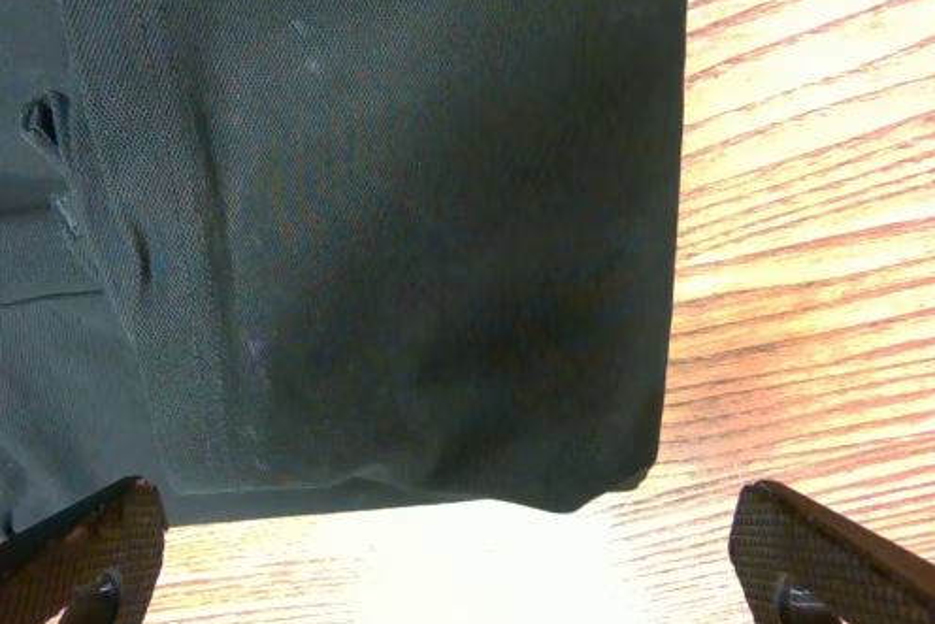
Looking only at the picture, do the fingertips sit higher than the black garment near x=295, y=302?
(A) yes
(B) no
B
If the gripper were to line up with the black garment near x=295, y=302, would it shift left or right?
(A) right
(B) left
B
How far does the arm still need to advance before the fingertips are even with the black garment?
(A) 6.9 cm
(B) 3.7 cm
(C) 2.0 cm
A
